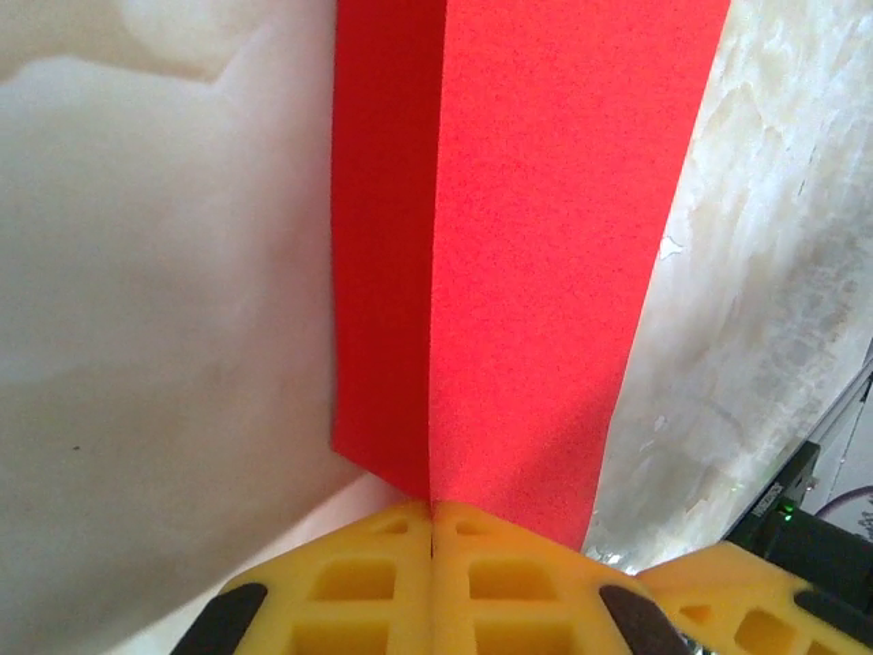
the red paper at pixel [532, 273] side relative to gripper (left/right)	right
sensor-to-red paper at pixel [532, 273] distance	11.2 cm
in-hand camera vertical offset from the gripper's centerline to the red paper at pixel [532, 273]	up 3.4 cm
